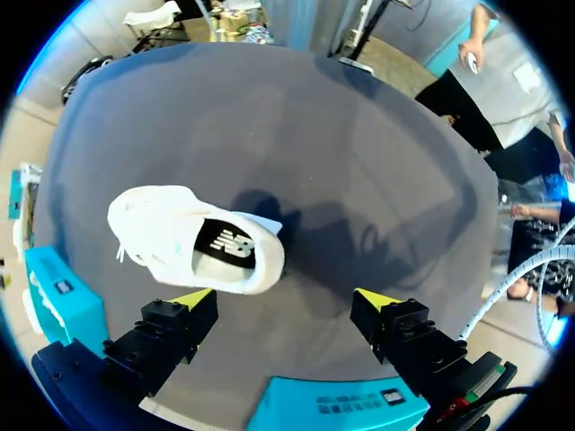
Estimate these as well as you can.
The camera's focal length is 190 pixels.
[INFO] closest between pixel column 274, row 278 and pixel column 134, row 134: Pixel column 274, row 278
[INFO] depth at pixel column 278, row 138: 27.6 cm
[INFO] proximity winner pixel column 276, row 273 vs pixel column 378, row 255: Pixel column 276, row 273
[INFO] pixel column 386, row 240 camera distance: 28.6 cm
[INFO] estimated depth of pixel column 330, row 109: 28.2 cm
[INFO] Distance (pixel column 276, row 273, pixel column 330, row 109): 27.7 cm
